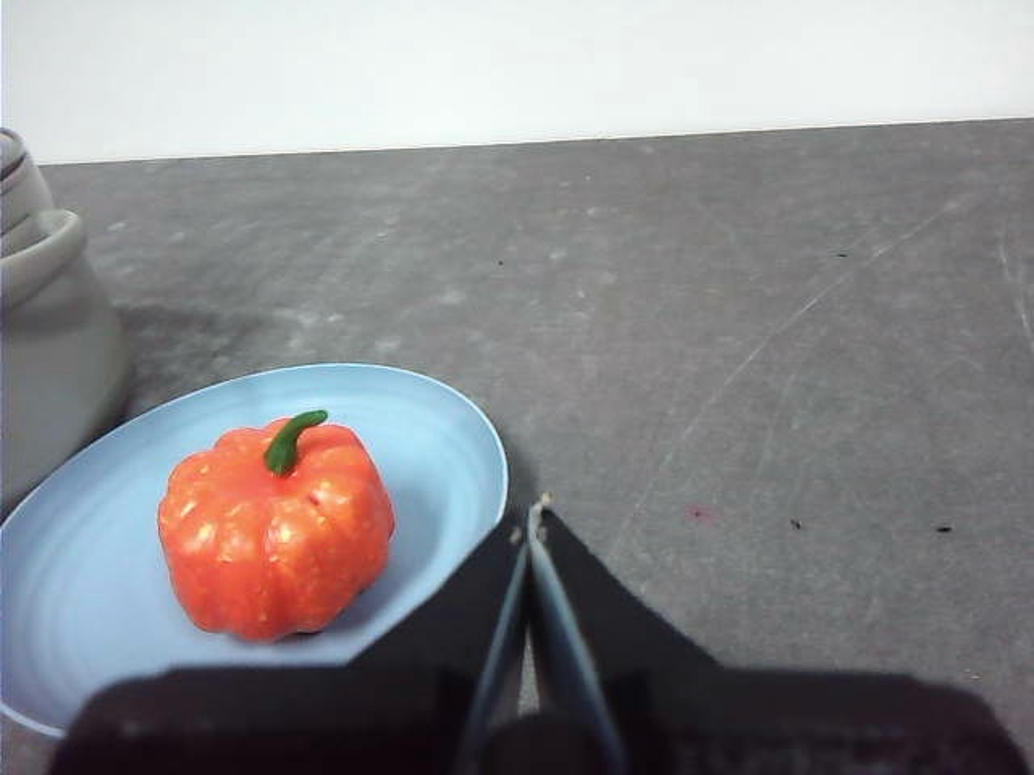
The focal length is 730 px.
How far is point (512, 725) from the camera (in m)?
0.07
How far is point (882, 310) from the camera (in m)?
0.41
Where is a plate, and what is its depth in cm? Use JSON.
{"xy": [428, 438], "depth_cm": 33.8}
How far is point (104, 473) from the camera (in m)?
0.33
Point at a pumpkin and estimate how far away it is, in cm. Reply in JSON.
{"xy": [277, 530], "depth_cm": 23.0}
